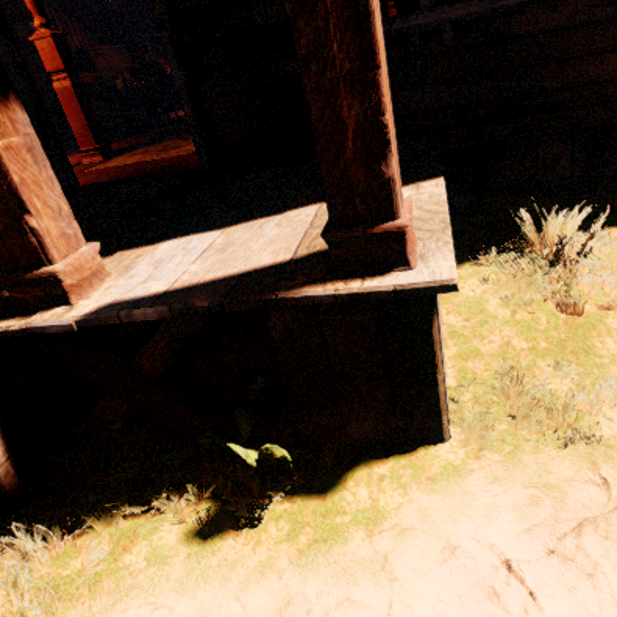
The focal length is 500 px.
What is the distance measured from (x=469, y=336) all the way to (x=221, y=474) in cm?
162

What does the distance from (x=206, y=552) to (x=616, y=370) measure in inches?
89.5

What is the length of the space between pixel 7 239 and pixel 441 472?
2326 millimetres

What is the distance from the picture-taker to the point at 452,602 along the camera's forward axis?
1.78 meters

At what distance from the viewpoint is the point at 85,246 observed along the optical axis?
272cm

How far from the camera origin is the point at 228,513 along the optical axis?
2420mm

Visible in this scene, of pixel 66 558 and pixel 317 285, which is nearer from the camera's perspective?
pixel 317 285

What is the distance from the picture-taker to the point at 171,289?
245 cm

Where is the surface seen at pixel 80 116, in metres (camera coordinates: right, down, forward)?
(-3.21, -2.71, 7.58)

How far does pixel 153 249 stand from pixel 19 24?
458 inches

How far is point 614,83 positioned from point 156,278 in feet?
12.9

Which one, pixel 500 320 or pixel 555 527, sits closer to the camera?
pixel 555 527

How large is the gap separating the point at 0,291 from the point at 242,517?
1911mm

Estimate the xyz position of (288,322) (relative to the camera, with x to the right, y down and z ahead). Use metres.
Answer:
(-0.09, 0.07, 2.33)

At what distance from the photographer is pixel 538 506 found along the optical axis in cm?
204

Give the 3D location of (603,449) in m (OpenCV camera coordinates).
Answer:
(1.39, 0.66, 2.21)

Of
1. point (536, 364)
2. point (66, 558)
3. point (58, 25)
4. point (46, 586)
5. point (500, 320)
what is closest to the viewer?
point (46, 586)

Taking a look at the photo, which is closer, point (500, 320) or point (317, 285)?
point (317, 285)

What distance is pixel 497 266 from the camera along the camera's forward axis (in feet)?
10.6

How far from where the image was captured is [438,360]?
7.46ft

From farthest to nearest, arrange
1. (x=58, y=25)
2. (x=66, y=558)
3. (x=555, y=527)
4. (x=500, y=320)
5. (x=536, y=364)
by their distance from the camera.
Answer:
(x=58, y=25), (x=500, y=320), (x=536, y=364), (x=66, y=558), (x=555, y=527)

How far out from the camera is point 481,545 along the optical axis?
1.95m

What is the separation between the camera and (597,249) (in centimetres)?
321
